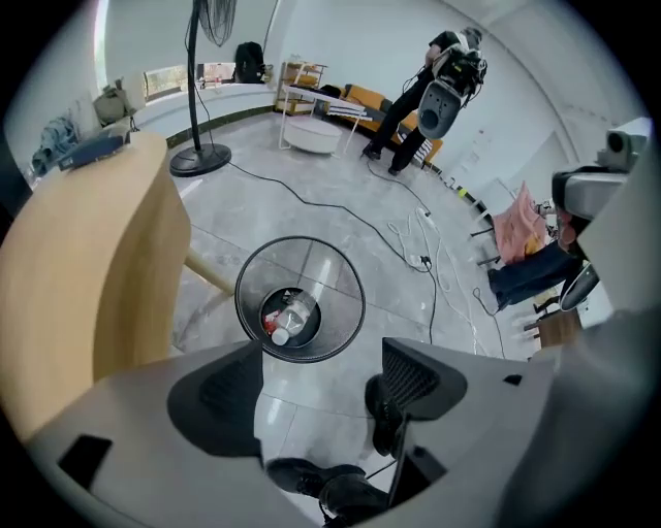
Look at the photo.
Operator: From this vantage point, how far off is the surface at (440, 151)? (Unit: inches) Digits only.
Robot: 81.9
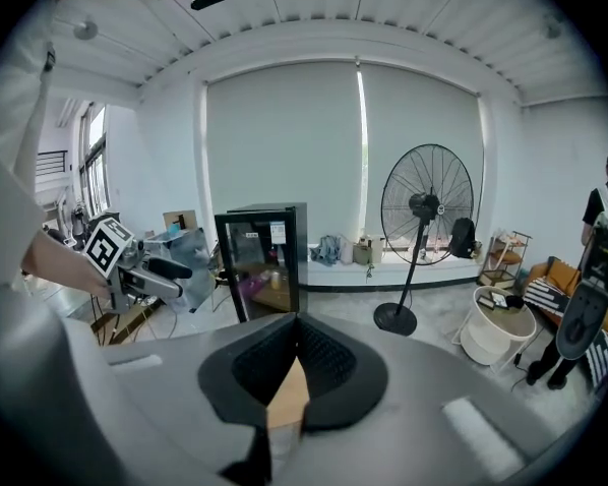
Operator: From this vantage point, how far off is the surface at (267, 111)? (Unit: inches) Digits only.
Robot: 49.6
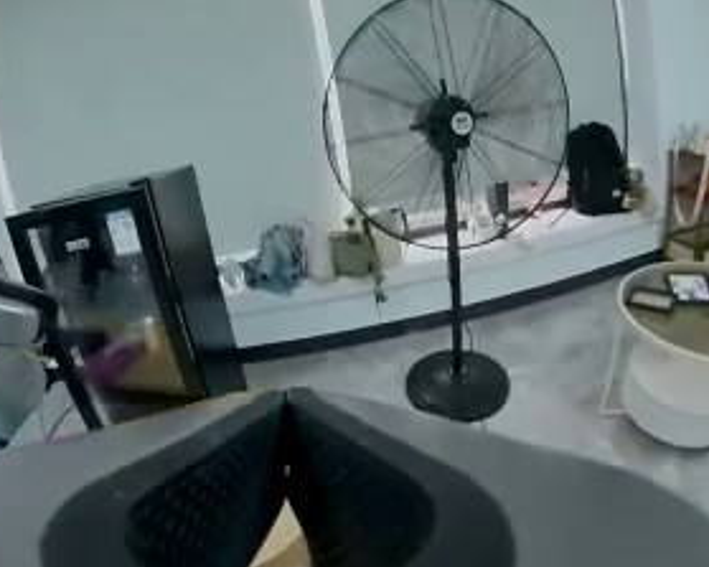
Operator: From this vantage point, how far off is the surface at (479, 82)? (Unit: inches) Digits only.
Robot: 41.4
